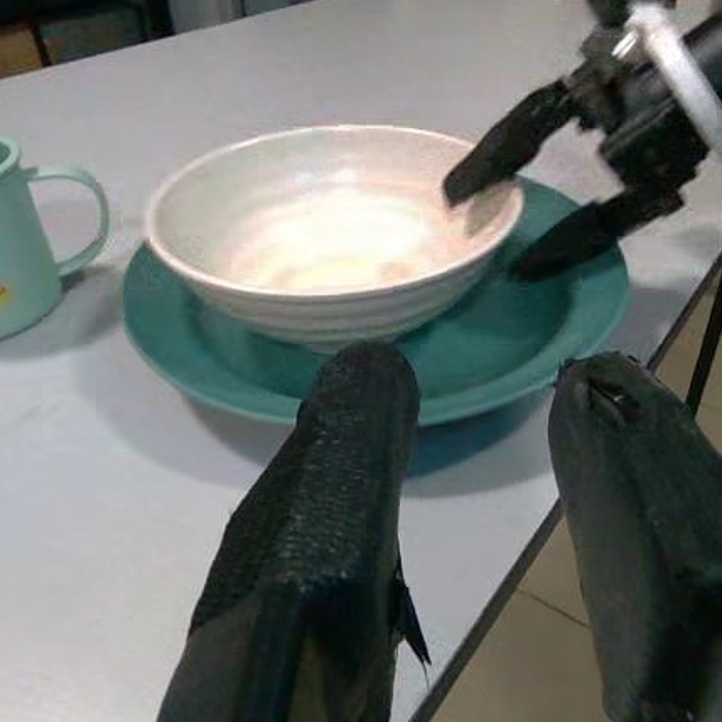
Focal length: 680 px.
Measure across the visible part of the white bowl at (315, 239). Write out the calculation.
True span ≈ 14.4 cm
Edge pixels: (149, 239), (503, 239)
Span in the image = 503 - 149 = 354 px
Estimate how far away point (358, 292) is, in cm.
25.2
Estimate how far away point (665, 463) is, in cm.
6.9
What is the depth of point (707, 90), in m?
0.252
